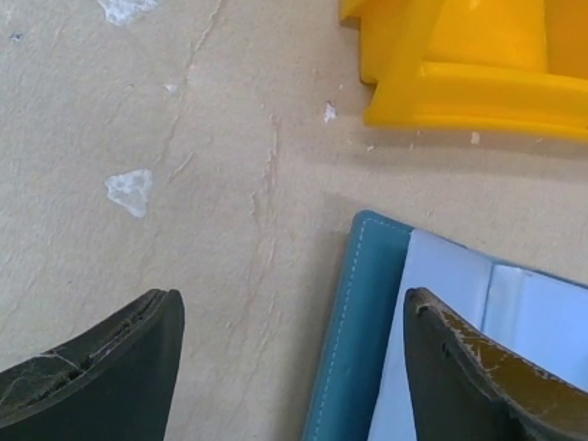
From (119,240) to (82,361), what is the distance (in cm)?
12.5

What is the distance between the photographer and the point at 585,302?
10.53 inches

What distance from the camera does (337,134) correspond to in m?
0.248

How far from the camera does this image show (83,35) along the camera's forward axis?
0.720 feet

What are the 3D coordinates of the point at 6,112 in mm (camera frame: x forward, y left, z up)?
(209, 98, 37)

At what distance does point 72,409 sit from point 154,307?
0.043m

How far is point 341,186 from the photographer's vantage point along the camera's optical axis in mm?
246

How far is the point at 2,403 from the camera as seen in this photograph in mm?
79

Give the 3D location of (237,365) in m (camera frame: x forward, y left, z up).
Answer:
(0.227, 0.021, -0.054)

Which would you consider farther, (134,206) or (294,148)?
(294,148)

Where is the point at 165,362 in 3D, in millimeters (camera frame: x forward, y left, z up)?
(134, 28, -31)

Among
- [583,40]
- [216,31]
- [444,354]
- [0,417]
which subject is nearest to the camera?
[0,417]

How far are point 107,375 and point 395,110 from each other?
6.10 inches

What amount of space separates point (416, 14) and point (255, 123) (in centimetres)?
7.6

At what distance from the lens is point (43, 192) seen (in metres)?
0.211

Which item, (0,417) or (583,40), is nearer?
(0,417)

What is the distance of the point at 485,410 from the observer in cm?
7.9

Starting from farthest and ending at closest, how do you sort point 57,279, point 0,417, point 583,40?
point 583,40 > point 57,279 > point 0,417

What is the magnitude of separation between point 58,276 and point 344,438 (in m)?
0.118

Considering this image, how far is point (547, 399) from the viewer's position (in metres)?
0.079

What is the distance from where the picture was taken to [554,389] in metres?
0.084

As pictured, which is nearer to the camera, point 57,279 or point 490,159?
point 57,279

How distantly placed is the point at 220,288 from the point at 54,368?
134 millimetres
